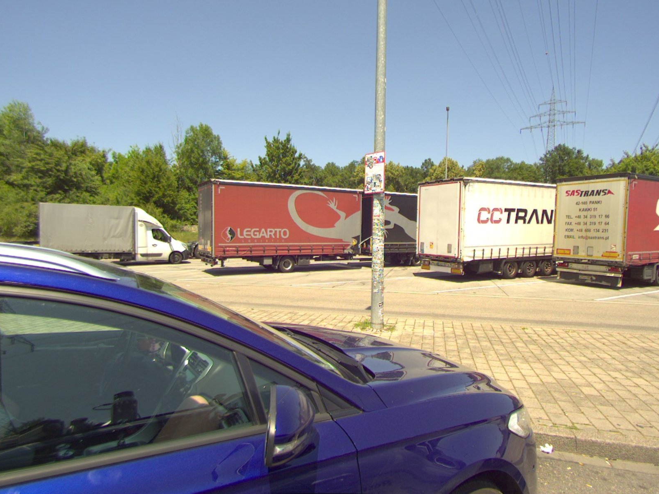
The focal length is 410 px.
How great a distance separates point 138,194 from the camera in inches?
1429

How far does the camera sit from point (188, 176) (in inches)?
1613

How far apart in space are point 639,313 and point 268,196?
13.9m

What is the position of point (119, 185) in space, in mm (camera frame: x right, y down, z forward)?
(-19647, -5547, 37757)

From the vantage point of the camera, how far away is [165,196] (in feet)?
120

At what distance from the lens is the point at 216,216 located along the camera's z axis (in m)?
17.3

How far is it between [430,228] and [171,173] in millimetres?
30545

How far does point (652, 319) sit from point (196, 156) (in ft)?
130

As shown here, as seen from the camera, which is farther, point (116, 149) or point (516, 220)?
point (116, 149)

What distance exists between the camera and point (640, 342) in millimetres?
5845

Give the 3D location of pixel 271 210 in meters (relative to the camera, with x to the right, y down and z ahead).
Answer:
(-2.68, -1.62, 18.60)

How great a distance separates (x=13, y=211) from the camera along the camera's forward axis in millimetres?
28469

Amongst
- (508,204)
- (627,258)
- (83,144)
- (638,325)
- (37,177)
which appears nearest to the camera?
(638,325)

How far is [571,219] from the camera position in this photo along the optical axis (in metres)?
15.8

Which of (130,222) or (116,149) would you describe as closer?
(130,222)

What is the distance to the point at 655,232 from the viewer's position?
15.7 meters

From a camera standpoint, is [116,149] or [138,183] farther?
[116,149]

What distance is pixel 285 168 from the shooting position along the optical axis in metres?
43.8

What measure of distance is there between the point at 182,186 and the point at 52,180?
1091 cm

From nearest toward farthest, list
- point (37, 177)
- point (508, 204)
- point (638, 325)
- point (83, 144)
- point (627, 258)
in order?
point (638, 325), point (627, 258), point (508, 204), point (37, 177), point (83, 144)

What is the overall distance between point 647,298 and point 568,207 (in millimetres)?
4706

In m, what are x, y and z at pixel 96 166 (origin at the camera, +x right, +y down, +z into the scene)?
(-25.73, -8.62, 44.62)

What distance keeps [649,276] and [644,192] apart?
3.28m
